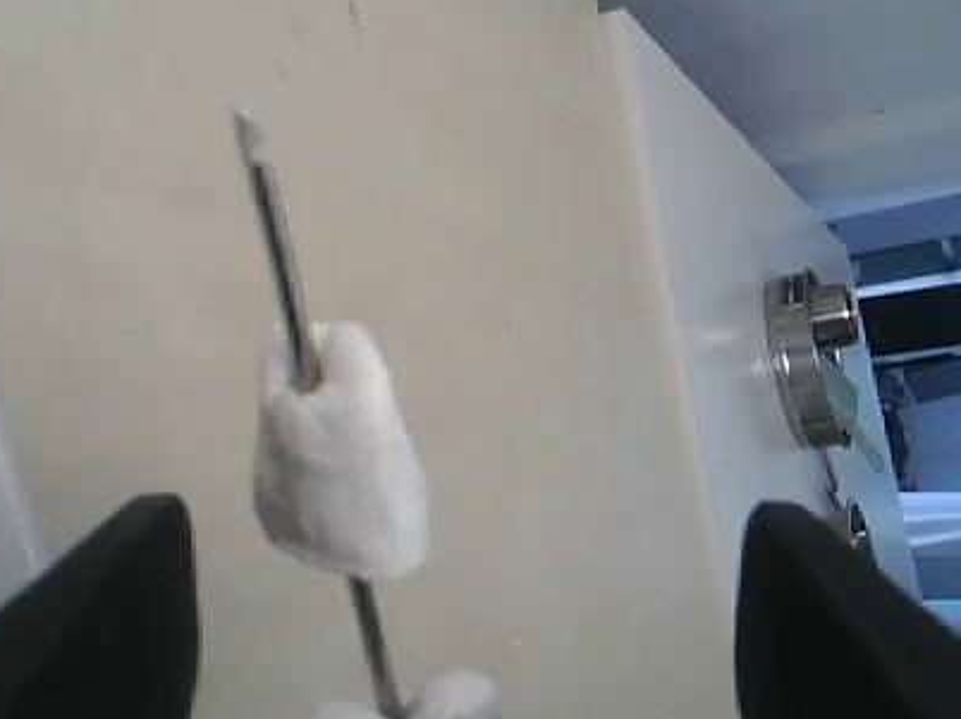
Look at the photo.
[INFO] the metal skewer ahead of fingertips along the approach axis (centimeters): 31
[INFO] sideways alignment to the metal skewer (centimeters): left: 8
